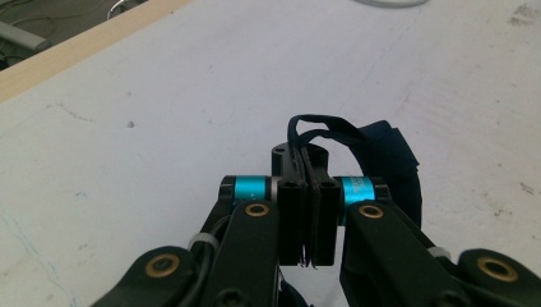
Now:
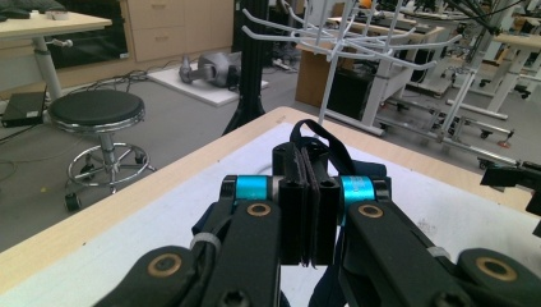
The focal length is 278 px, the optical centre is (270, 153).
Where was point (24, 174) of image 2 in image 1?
[65, 30]
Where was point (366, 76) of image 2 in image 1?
out of view
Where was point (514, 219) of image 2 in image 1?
out of view
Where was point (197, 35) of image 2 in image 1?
out of view
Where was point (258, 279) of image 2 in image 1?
on the gripper
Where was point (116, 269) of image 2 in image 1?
[208, 30]
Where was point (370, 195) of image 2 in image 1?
on the gripper
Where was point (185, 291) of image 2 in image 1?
on the gripper
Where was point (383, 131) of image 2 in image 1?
out of view
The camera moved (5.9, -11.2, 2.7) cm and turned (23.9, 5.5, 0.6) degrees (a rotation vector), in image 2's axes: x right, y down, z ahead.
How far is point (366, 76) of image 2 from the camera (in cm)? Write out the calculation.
In image 1: out of view, so can't triangulate
Estimated depth ≈ 207.3 cm
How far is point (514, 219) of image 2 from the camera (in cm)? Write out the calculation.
In image 1: out of view, so can't triangulate
Estimated depth ≈ 38.4 cm
